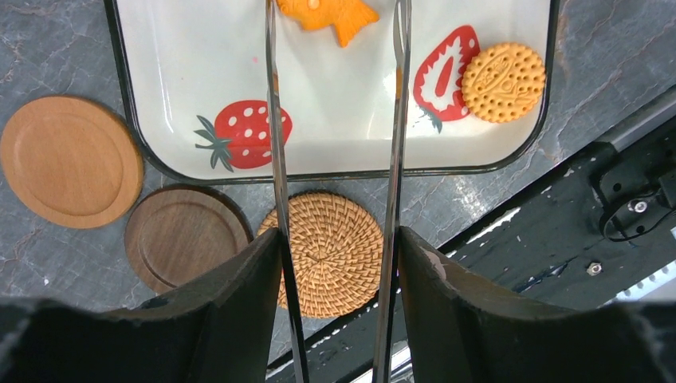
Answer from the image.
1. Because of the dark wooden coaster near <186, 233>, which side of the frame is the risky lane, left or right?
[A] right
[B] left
[B] left
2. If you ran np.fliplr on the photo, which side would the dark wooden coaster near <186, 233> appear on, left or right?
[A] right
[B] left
[A] right
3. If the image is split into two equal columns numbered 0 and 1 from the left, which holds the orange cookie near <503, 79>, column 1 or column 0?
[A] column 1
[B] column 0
[A] column 1
